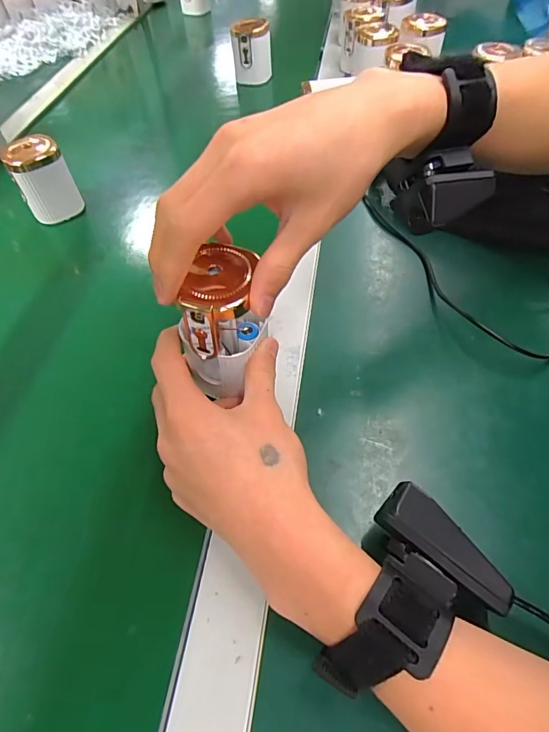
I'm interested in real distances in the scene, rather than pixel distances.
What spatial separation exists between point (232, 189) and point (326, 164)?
4.8 cm

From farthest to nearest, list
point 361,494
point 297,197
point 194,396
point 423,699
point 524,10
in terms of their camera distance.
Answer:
point 524,10 > point 361,494 > point 194,396 > point 297,197 > point 423,699

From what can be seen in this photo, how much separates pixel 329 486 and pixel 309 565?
0.287ft

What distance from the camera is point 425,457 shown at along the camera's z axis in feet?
0.962

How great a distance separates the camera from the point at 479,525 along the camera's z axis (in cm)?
26.4

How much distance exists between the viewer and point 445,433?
0.993 ft

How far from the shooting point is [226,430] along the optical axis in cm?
23.2

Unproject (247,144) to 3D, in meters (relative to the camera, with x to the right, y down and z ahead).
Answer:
(-0.013, -0.107, 0.203)

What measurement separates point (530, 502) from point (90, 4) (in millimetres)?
1121

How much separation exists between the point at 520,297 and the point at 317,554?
299mm

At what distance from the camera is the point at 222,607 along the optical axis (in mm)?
248

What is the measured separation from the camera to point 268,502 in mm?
213

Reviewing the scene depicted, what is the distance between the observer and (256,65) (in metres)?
0.635

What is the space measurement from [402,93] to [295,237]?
9.1 centimetres

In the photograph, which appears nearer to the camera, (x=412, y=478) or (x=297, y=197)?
(x=297, y=197)

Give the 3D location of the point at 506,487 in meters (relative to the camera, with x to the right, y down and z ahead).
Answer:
(0.151, 0.079, 0.282)

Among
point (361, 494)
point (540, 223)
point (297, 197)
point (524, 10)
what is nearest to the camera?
point (297, 197)

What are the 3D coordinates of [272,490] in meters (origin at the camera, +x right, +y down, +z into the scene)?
(-0.001, 0.063, 0.216)

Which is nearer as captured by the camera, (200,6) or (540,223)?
(540,223)

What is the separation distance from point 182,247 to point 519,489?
0.851ft

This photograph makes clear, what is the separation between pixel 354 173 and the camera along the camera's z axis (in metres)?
0.218

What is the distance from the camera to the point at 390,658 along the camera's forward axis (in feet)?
0.597

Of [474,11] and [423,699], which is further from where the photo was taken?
[474,11]
